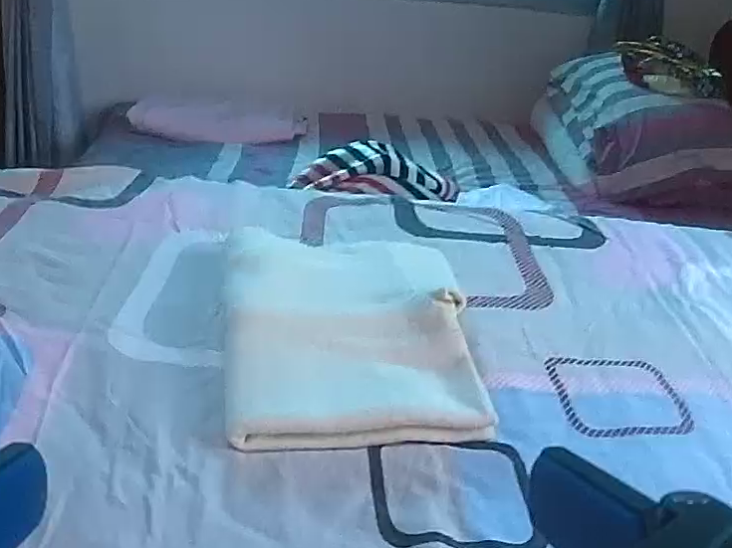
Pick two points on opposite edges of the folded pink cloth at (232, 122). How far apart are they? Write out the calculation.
Physical size ~ 52.4 cm
Edges: (126, 117), (305, 126)
Apparent size = sqrt((305 - 126)**2 + (126 - 117)**2) = 179 px
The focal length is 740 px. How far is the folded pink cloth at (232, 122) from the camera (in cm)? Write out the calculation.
Distance = focal length * physical size / apparent size = 740 * 52.4 / 179 = 216.6 cm
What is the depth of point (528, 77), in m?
2.276
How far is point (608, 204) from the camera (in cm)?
169.4
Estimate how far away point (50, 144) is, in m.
2.258
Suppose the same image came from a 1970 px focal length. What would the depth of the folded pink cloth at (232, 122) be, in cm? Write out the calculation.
Distance = focal length * physical size / apparent size = 1970 * 52.4 / 179 = 576.7 cm
